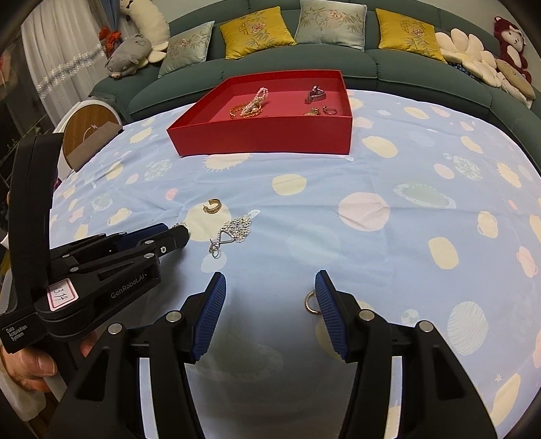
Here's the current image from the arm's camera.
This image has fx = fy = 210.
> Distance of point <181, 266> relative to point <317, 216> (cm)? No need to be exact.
~13cm
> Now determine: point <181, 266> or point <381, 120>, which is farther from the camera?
Point <381, 120>
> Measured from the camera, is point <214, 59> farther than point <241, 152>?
Yep
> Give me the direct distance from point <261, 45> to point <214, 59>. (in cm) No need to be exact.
~31cm
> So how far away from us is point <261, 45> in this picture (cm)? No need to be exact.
~90cm
